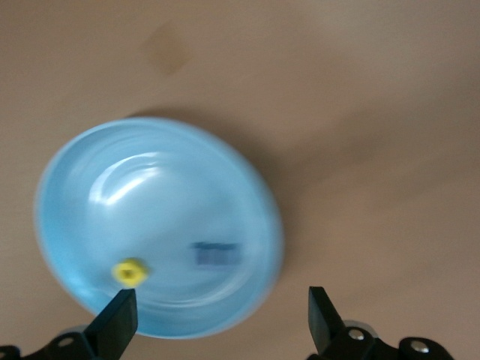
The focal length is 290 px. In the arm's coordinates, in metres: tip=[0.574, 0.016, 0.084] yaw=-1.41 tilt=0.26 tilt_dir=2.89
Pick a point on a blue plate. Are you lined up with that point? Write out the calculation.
Blue plate: at (151, 190)
Spot straight below the gripper: (240, 226)
Error right in the picture ≈ -0.074 m
Error up in the picture ≈ 0.030 m
Picture right, in the arm's axes = (cos(yaw), sin(yaw)) = (cos(-1.41), sin(-1.41)) = (0.160, -0.987)
Picture up, in the arm's axes = (-sin(yaw), cos(yaw)) = (0.987, 0.160)
Move = error right * picture right + error up * picture up = -0.074 * (0.160, -0.987) + 0.030 * (0.987, 0.160) = (0.018, 0.078) m
Target = tip + move = (0.574, 0.016) + (0.018, 0.078) = (0.592, 0.094) m
Distance to move = sqrt(0.018^2 + 0.078^2) = 0.080 m
Lined up (within 0.02 m)? 0.080 >= 0.02, so no
